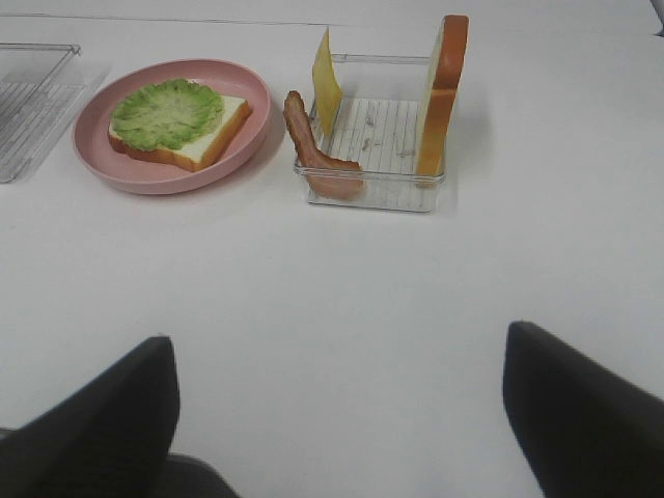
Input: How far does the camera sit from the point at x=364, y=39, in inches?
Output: 26.7
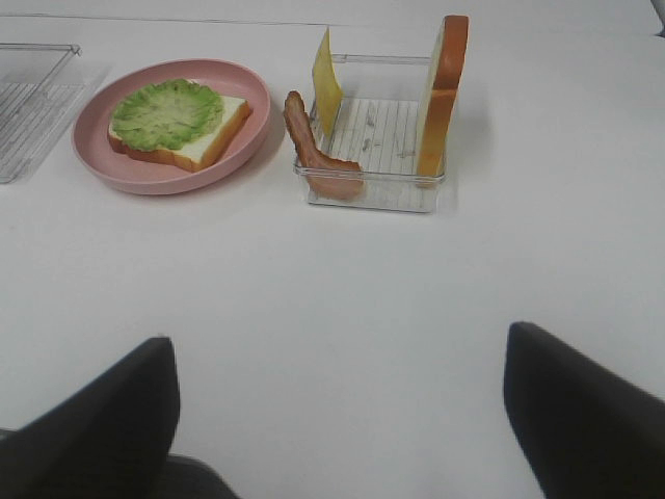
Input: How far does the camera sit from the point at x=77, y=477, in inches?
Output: 3.0
